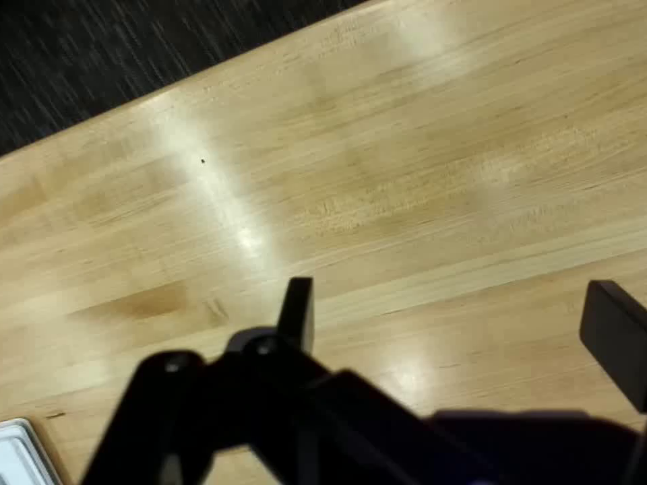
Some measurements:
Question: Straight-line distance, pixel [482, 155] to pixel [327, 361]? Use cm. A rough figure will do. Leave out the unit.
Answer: 23

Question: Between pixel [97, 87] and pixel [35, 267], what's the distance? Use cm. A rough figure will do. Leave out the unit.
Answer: 122

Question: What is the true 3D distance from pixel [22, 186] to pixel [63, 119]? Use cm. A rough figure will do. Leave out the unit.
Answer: 128

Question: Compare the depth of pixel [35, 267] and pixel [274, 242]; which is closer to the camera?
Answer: pixel [274, 242]

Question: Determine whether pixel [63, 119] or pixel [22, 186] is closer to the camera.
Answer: pixel [22, 186]

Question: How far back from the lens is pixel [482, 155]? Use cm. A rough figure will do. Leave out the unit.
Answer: 37

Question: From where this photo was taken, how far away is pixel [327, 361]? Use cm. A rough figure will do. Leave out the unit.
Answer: 45

